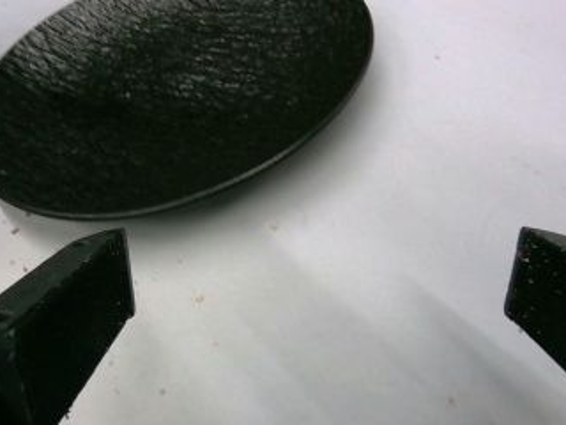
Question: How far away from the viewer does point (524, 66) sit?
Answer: Approx. 0.181 m

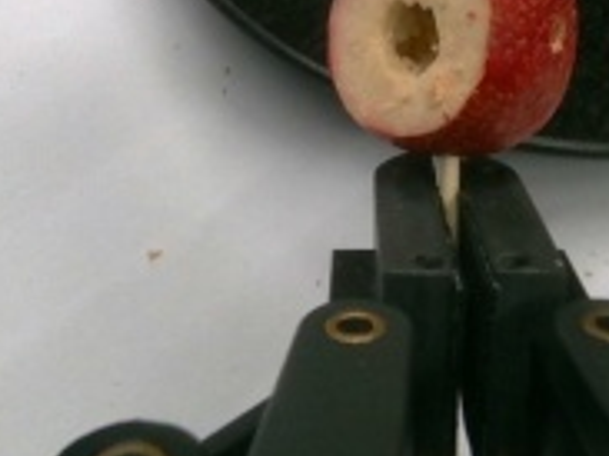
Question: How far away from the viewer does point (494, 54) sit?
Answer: Approx. 0.074 m

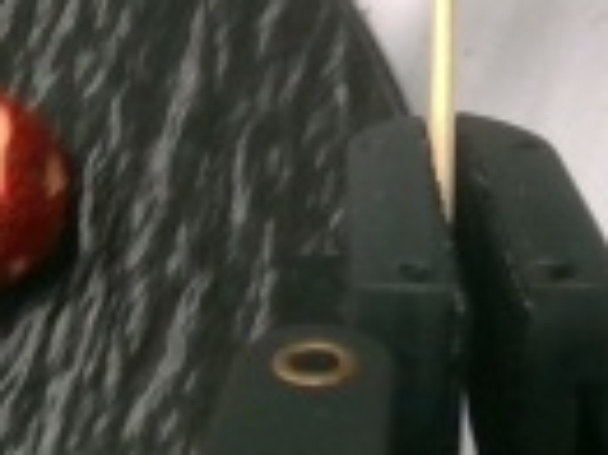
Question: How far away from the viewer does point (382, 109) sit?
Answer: Approx. 0.144 m

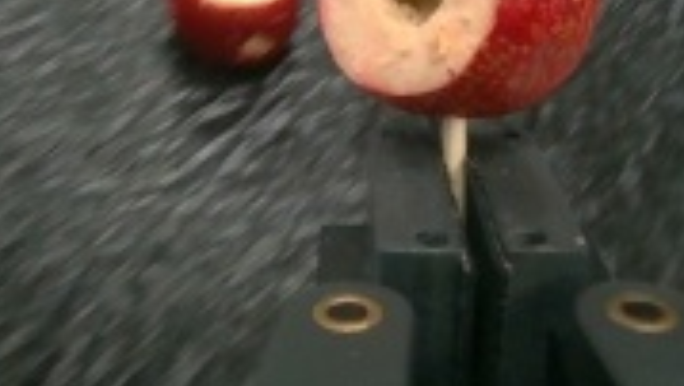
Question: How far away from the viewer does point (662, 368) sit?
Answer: Approx. 0.063 m

